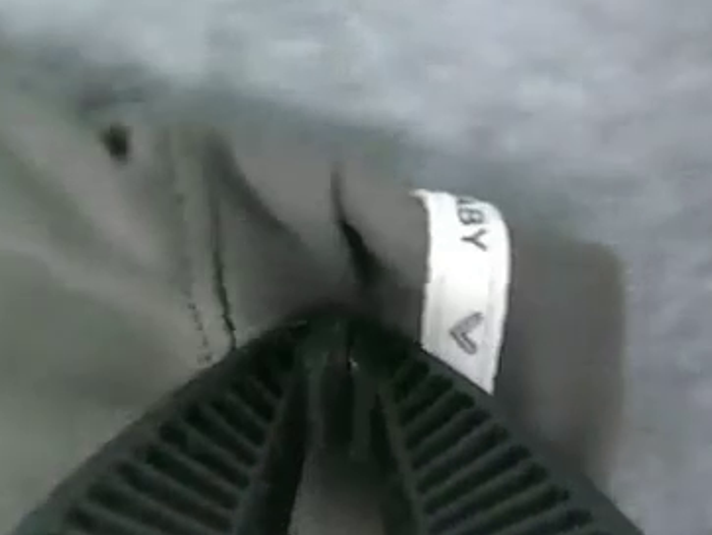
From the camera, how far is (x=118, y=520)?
91 millimetres

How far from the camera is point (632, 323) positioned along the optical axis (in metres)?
0.129

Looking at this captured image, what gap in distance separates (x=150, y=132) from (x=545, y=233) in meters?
0.055

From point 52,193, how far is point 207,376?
0.099 ft

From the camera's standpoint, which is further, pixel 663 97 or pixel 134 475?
pixel 663 97

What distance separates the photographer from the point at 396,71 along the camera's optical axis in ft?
0.388

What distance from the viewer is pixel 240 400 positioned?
0.113 m

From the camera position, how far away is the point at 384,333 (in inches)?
4.72

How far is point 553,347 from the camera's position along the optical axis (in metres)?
0.119

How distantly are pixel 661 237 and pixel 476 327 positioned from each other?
0.106 ft

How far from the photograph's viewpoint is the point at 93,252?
0.380 ft

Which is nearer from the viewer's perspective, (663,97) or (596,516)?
(596,516)

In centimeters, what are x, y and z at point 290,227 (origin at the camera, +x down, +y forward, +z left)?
(-0.5, 11.6, 0.9)

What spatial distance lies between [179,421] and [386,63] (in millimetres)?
53

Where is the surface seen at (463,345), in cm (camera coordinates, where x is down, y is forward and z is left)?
(1.0, 11.7, -1.4)

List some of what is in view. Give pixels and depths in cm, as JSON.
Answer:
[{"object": "small white label", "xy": [461, 278], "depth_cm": 11.5}]

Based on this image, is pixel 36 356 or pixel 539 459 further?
pixel 36 356

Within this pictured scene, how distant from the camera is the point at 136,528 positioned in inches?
3.55
